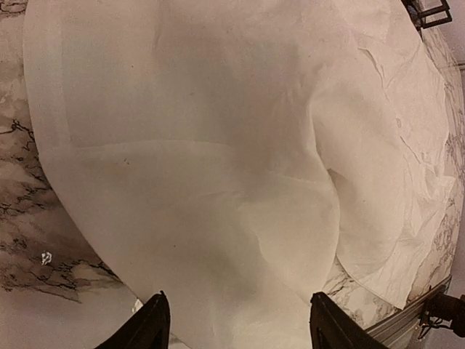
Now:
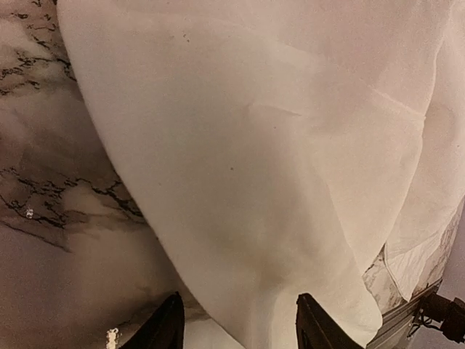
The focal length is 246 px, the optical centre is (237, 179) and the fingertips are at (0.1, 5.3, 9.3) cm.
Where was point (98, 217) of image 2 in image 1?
[96, 281]
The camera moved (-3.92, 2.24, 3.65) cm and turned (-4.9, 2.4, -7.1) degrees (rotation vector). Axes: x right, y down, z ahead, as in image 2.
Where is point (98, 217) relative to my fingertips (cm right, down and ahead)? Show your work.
In image 1: (96, 281)
Lens distortion: too large to triangulate
Estimated depth ≈ 7.3 cm
Right of the camera ≈ -4.7 cm
Down from the camera ≈ 1.3 cm
From the fingertips = (right, down, depth) - fingertips = (-4.7, 1.3, 7.3) - (0.1, 5.3, 9.3) = (-4.8, -4.0, -2.0) cm
Between the fingers? no
